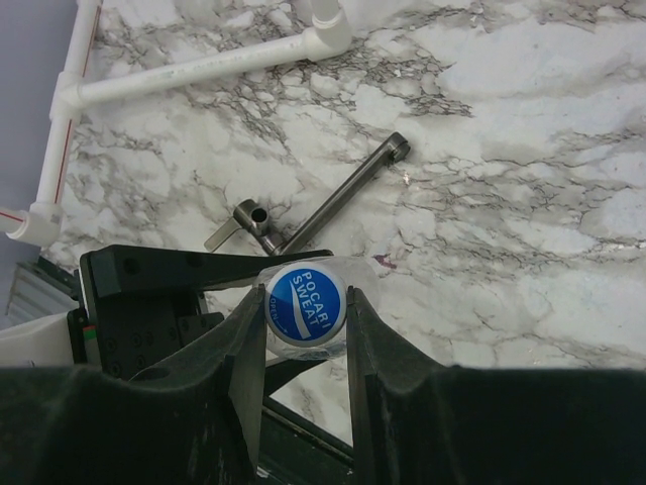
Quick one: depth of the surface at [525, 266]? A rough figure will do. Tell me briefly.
The range from the camera to the surface at [525, 266] is 0.38 m.

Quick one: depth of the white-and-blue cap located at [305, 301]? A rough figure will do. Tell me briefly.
The range from the camera to the white-and-blue cap located at [305, 301] is 0.14 m.

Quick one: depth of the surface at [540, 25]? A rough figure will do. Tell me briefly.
The range from the camera to the surface at [540, 25] is 0.37 m.

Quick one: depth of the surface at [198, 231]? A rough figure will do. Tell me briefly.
The range from the camera to the surface at [198, 231] is 0.51 m.

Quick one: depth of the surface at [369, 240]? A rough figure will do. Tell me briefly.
The range from the camera to the surface at [369, 240] is 0.43 m.

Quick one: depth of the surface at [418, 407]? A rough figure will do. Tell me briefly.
The range from the camera to the surface at [418, 407] is 0.04 m.

